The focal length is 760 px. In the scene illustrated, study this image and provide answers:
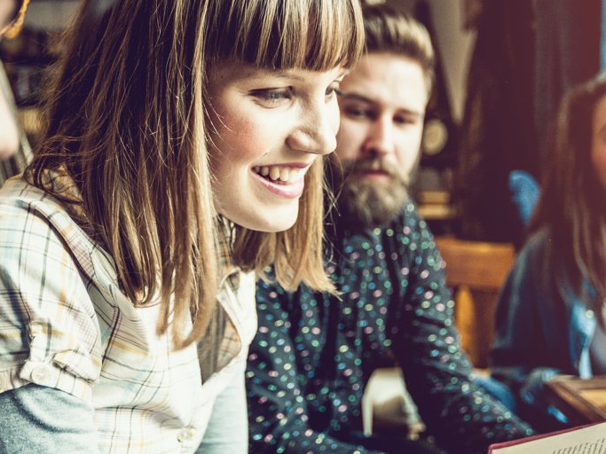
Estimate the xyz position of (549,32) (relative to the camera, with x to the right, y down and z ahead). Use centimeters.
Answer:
(43, -34, 131)

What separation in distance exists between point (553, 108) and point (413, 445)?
63cm

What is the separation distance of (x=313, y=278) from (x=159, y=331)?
0.77 ft

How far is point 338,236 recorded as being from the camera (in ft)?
3.45

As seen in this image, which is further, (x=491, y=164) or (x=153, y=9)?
(x=491, y=164)

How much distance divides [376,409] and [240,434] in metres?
0.54

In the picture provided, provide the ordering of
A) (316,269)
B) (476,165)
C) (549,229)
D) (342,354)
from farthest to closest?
(476,165)
(549,229)
(342,354)
(316,269)

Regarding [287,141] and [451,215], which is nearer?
[287,141]

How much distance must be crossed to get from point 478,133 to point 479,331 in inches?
15.3

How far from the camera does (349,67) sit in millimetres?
663

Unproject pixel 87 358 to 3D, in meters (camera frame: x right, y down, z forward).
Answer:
(-0.15, 0.09, 0.53)

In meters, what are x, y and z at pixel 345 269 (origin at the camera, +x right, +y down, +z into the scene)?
(0.06, 0.06, 1.06)

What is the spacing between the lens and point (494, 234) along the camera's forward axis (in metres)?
1.43

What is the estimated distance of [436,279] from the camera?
113cm

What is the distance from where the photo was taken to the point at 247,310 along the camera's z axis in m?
0.77

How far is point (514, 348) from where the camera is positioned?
1.29 m

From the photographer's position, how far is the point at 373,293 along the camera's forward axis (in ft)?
3.53

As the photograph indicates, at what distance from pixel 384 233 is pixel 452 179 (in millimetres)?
549

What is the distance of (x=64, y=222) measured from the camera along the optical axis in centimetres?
55

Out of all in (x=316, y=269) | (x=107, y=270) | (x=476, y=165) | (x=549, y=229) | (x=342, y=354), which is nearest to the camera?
(x=107, y=270)

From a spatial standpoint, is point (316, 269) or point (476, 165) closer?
point (316, 269)

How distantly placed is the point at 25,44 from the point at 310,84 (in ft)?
7.25

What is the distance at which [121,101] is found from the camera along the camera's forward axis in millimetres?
598
